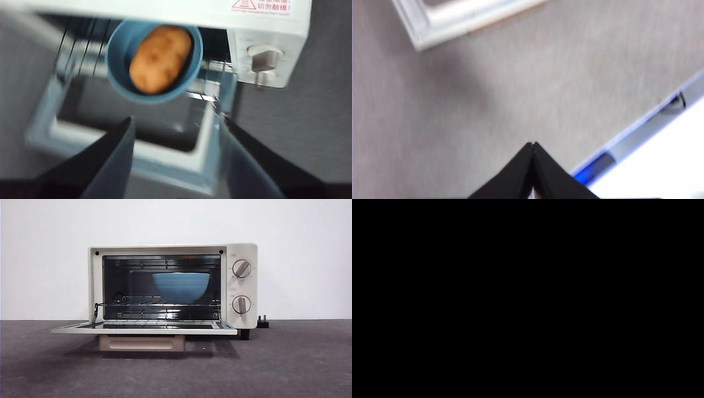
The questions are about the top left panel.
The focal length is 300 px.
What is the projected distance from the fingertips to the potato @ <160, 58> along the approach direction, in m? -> Estimated 0.209 metres.
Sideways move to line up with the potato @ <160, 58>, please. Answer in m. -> Maybe 0.023 metres left.
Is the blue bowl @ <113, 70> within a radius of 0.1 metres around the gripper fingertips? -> no
